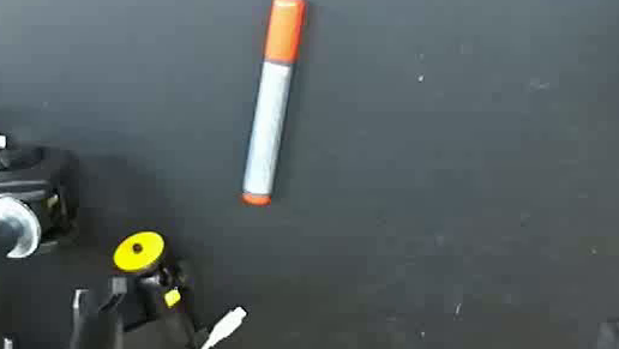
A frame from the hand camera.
How far is point (x=102, y=252) from where the picture was taken (mm)? Answer: The image puts point (x=102, y=252) at a depth of 597 mm.
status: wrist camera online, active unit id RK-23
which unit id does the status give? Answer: the active unit id is RK-23.
The marker at (x=274, y=101) and point (x=134, y=236): distance (mm)? Answer: Measured point to point, the marker at (x=274, y=101) and point (x=134, y=236) are 131 mm apart.
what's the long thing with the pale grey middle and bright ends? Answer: it looks like a marker pen.
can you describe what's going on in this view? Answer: a marker with an orange cap and a pale grey barrel is lying on a dark surface. along the left side and the bottom left corner there are some black mechanical parts, one with a round yellow disc on it, and a white connector nearby.
Depth reading at point (x=52, y=226) (mm)? Answer: The distance between the lens and point (x=52, y=226) is 508 mm.
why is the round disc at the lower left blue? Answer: it's not blue, the disc is yellow.
